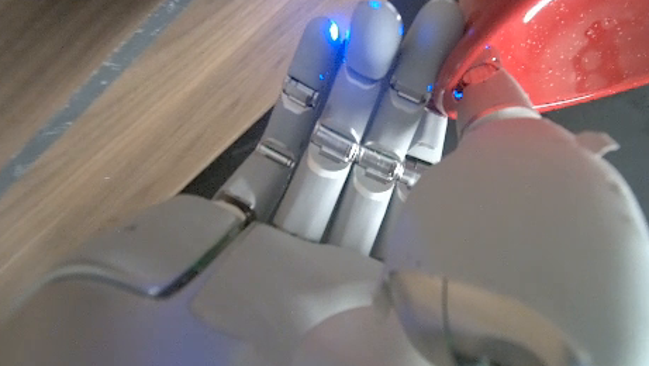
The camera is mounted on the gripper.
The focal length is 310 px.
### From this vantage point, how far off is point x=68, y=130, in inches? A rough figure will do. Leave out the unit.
11

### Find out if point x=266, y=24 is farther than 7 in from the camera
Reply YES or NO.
YES

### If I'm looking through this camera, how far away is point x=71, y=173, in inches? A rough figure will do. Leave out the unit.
13

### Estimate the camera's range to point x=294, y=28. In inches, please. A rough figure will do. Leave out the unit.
15

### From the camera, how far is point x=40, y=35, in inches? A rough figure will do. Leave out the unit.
8

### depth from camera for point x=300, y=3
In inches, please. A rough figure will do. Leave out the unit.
13

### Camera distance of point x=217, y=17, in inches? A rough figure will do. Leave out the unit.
11

